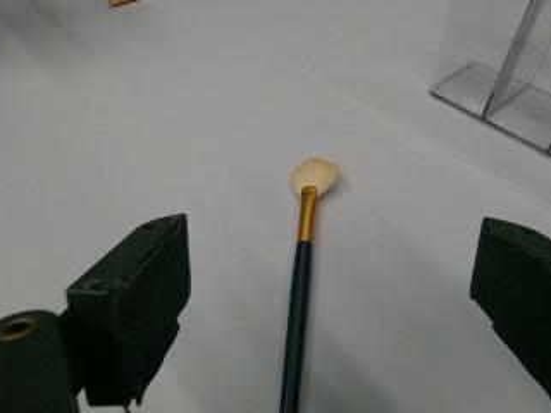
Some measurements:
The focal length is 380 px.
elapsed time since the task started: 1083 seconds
Question: Tell me how far into the scene the spot at pixel [221, 243] sits, measured from the camera.
Answer: 181 mm

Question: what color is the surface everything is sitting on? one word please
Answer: white

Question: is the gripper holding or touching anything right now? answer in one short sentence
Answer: no, the gripper isn't holding or touching anything.

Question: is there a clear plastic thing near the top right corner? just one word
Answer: yes

Question: Is it the round brush at [303, 284] or the spot at pixel [173, 129] that's farther from the camera?
Answer: the spot at pixel [173, 129]

Question: distance between the round brush at [303, 284] and the spot at pixel [221, 243]?
Answer: 47 mm

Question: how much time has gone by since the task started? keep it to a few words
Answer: 1083 seconds

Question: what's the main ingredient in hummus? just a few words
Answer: chickpeas

